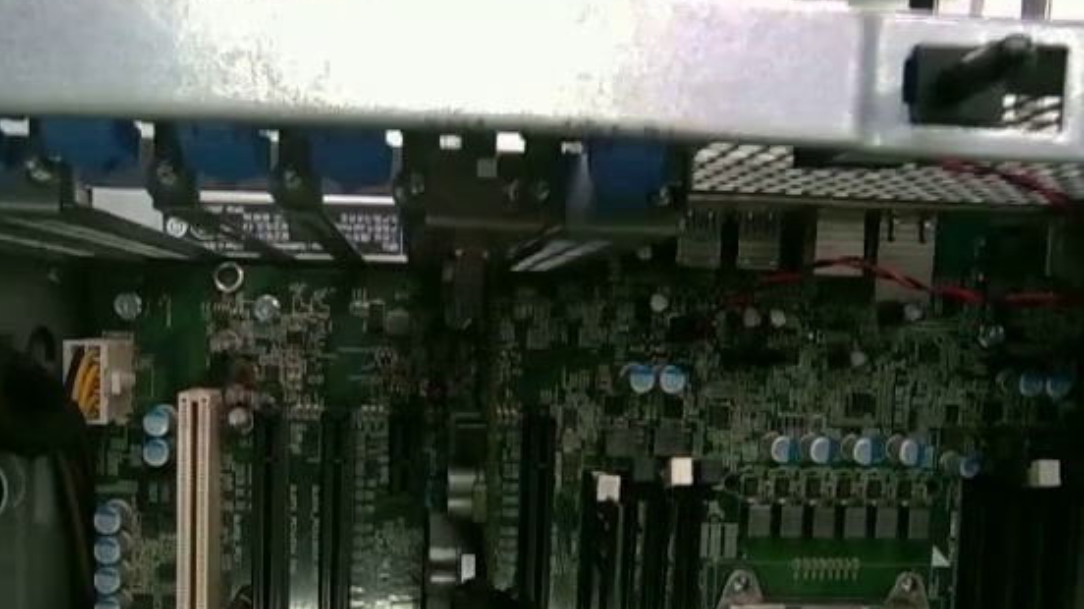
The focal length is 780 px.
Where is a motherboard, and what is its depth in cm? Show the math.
Location: (705, 472)
Edges: (98, 490), (960, 509)
Size in pixels = √((960 − 98)² + (509 − 490)²) = 862 px
Physical size ≈ 27.2 cm
Distance = focal length × physical size ÷ size in pixels = 780 × 27.2 ÷ 862 = 24.6 cm
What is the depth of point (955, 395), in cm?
24.5
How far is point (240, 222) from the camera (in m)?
0.15
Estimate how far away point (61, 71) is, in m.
0.08
